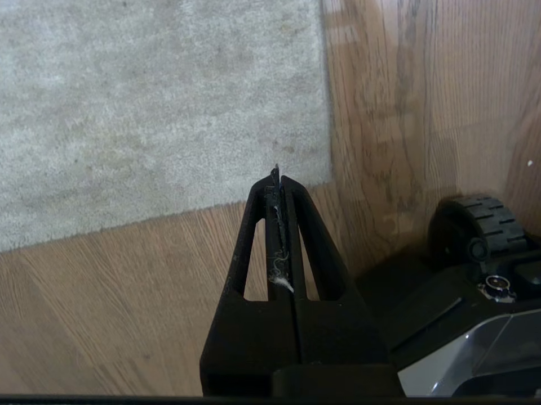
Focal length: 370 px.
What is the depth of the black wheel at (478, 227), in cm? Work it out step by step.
Actual span ≈ 12.7 cm
Endpoints: (428, 236), (516, 221)
Apparent span = √((516 - 428)² + (236 - 221)²) = 89 px
Distance from the camera = focal length × actual span / apparent span = 370 × 12.7 / 89 = 52.8 cm
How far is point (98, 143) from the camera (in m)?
0.473
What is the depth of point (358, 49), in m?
0.453
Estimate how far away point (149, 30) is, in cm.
41.5
